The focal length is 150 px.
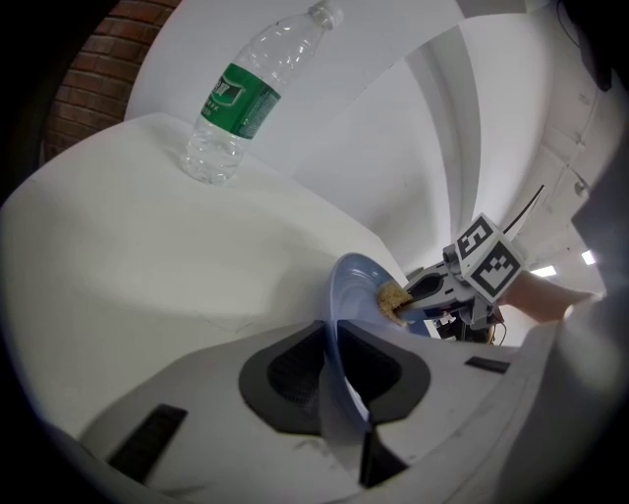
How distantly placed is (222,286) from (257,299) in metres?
0.03

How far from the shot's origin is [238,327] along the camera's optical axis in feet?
0.29

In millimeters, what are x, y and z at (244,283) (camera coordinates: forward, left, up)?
(112, 61, -27)

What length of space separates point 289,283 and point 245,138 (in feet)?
0.53

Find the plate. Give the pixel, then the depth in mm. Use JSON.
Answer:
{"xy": [346, 314], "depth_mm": 155}

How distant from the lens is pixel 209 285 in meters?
0.09

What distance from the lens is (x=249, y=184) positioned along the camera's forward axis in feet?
0.72

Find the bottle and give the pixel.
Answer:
(241, 103)

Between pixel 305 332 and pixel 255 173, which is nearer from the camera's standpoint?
pixel 305 332

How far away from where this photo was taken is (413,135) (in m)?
0.46

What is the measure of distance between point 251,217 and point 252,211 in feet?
0.05

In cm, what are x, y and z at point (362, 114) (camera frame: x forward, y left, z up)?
(36.4, -13.7, 43.3)

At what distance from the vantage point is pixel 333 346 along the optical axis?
97 millimetres

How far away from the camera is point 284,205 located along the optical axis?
259 millimetres

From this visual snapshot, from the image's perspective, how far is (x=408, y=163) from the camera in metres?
0.56

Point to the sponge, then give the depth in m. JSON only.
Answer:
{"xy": [394, 296], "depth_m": 0.208}

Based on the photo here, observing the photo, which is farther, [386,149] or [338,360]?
[386,149]

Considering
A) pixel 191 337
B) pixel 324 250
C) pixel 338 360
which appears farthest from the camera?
pixel 324 250

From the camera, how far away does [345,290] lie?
0.17 metres

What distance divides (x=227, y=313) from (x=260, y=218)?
0.435 feet
